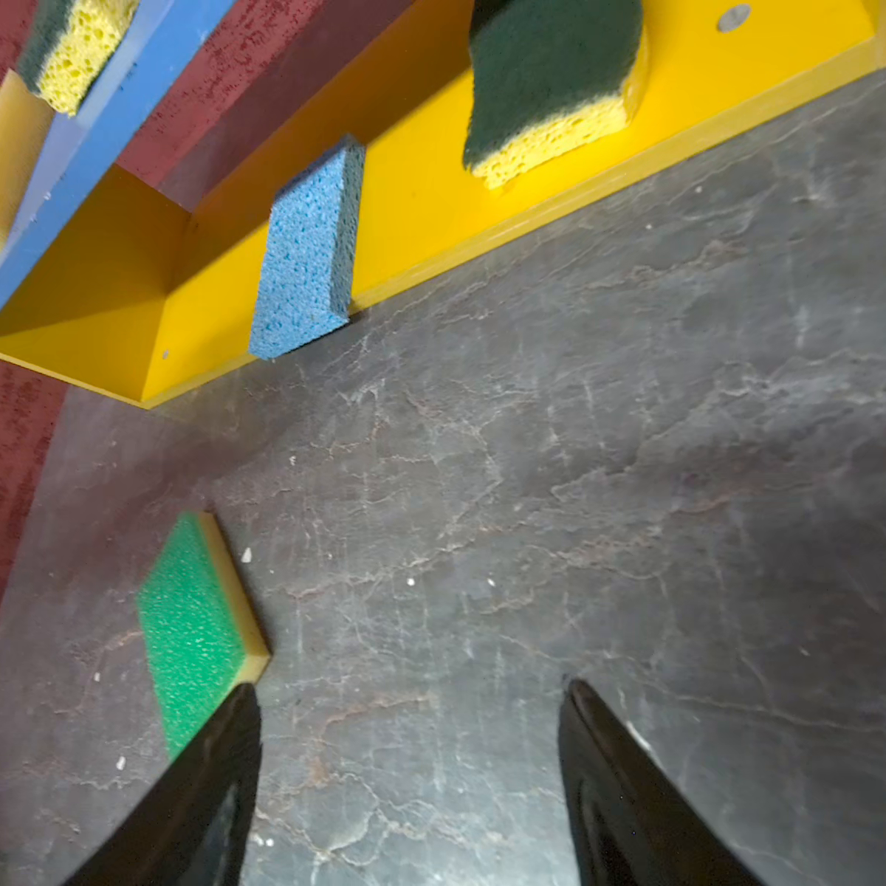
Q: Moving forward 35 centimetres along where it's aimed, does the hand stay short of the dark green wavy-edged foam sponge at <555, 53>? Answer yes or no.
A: no
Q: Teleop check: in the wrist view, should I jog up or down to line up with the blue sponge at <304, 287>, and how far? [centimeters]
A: up 3.1 centimetres
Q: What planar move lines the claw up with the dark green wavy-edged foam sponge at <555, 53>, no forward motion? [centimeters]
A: right 5.7 centimetres and up 12.4 centimetres
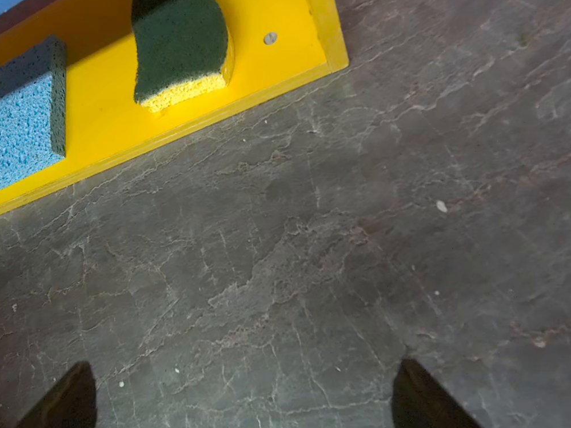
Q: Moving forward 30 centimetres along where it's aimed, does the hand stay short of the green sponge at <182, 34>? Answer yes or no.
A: no
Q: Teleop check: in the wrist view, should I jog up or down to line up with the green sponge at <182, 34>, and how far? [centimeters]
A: up 4.7 centimetres
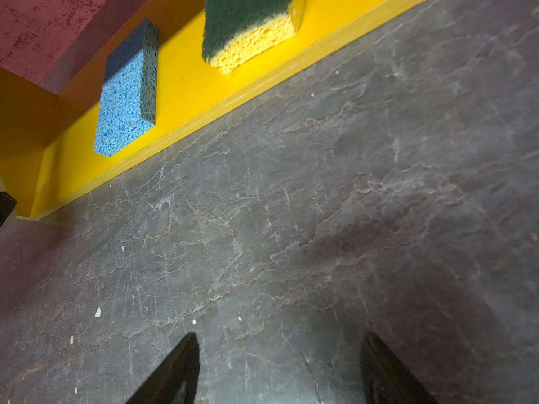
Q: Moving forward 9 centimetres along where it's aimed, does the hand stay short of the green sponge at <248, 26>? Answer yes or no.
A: yes
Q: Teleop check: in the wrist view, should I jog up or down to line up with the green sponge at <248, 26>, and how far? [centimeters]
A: up 11.6 centimetres
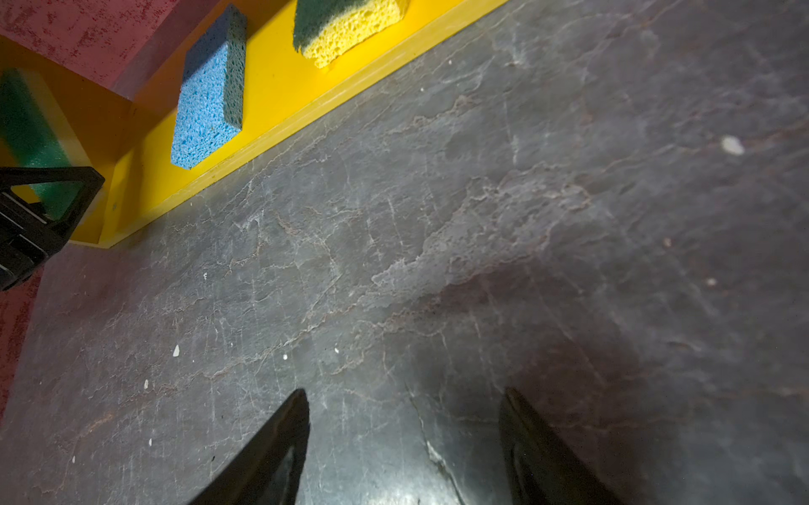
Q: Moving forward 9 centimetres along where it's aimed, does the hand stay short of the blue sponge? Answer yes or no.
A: yes
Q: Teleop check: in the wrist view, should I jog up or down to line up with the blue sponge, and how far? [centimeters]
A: up 8.0 centimetres
